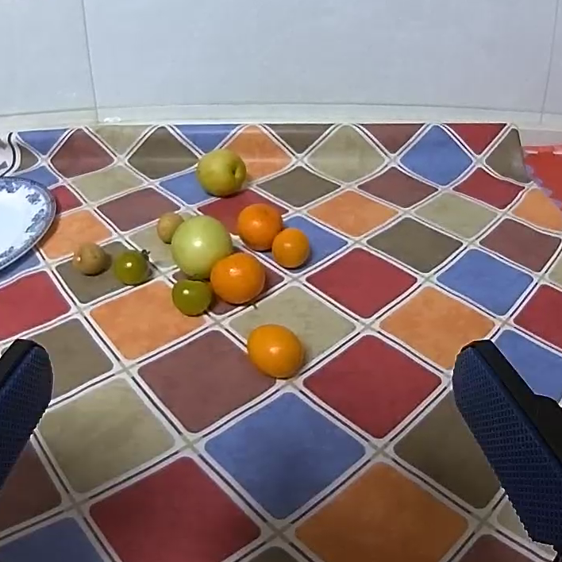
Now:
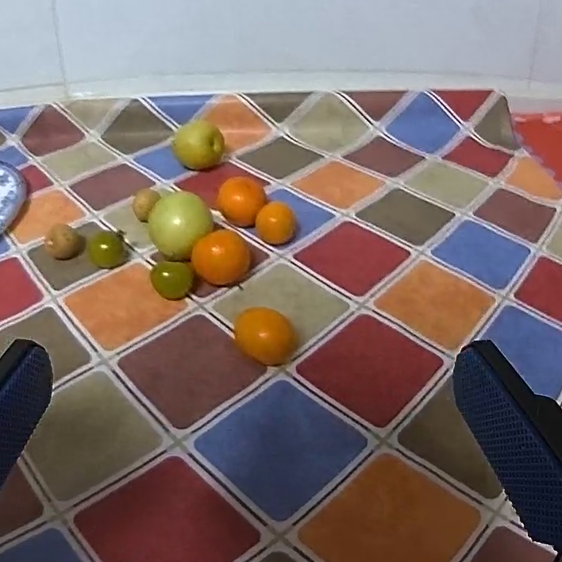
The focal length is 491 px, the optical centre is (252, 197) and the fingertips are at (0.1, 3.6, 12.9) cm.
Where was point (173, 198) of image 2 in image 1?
[195, 222]
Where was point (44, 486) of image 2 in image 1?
[63, 478]
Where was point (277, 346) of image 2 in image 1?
[286, 361]
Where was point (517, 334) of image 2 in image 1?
[515, 355]
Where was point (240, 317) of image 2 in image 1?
[253, 333]
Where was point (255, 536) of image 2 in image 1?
[256, 532]
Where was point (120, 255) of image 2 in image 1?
[144, 273]
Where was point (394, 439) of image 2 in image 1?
[390, 449]
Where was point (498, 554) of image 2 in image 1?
[481, 560]
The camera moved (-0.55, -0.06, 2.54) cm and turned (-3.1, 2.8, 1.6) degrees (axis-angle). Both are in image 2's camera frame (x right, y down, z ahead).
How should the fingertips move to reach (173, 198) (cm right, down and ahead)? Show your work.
Match in image 1: (195, 222)
Lens distortion: small
With the camera's turn undone = (195, 222) rotated by (3.1, -2.8, -1.6) degrees = (171, 197)
Shift in x = 171 - 173 = -2 px, too small to triangulate
Depth by eye ~ 35.5 cm
Right of the camera = (x - centre x) * depth / focal length = (173 - 252) * 35.5 / 491 = -5.7 cm
Down from the camera = (y - centre y) * depth / focal length = (198 - 197) * 35.5 / 491 = 0.1 cm
Offset = (right, down, depth) - fingertips = (-5.7, 0.1, 35.5) - (0.1, 3.6, 12.9) = (-5.8, -3.5, 22.6) cm
Is that point where the fingertips would close? no
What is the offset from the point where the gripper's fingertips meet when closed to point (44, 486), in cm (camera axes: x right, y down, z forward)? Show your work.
Match in image 1: (63, 478)
Lens distortion: large, but it has little effect on this depth
With the camera's turn undone = (63, 478) rotated by (3.1, -2.8, -1.6) degrees = (48, 454)
Shift in y = 454 - 486 = -32 px
Pixels from centre = 454 - 197 = 257 px
Depth = (focal length * move down - pixels from centre * move ahead) / shift = (491 * (-0.06) - 257 * 2.54) / (-32) = (-29.46 - 652.78) / (-32) = -682.24 / (-32) = 21.3 cm
Right of the camera ~ -11.1 cm
Down from the camera ~ 15.5 cm
Offset = (right, down, depth) - fingertips = (-11.1, 15.5, 21.3) - (0.1, 3.6, 12.9) = (-11.2, 11.9, 8.4) cm
Is that point where the fingertips would close? no
